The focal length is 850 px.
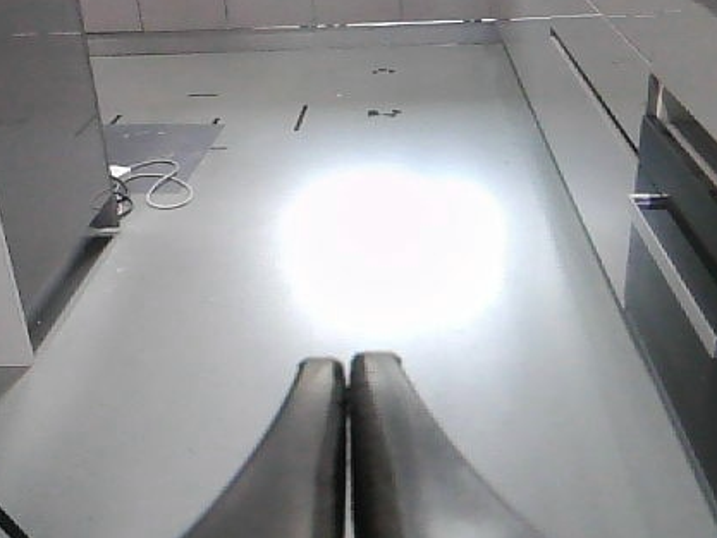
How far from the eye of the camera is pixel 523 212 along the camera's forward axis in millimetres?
2031

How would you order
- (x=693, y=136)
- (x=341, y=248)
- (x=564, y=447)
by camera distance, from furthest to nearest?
1. (x=341, y=248)
2. (x=564, y=447)
3. (x=693, y=136)

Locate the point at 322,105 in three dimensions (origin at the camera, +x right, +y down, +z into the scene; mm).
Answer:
(-122, -548, 2819)

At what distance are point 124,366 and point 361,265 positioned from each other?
53.3cm

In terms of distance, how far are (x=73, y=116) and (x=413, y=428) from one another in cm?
188.2

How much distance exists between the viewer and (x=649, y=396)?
4.652 ft

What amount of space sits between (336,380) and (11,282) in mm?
1695

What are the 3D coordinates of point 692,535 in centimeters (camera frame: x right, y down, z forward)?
(43.9, 34.9, 117.0)

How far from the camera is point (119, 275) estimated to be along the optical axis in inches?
80.70

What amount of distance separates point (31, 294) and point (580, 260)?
1.145 m

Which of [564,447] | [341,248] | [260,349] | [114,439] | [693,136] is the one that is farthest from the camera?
[341,248]

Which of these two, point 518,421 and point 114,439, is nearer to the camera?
point 518,421

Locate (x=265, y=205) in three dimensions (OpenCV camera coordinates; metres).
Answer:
(-0.236, -0.161, 2.146)

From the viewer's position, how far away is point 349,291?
175.8cm

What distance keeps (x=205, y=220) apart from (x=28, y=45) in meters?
0.636

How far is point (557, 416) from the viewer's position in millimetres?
1387

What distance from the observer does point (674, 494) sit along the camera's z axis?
48.62 inches

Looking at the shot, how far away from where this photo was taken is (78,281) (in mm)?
2038

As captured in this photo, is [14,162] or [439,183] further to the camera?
[439,183]

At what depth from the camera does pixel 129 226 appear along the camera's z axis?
2285mm

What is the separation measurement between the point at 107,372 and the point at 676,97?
1180 millimetres

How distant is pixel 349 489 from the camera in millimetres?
104

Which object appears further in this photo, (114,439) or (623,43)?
(114,439)
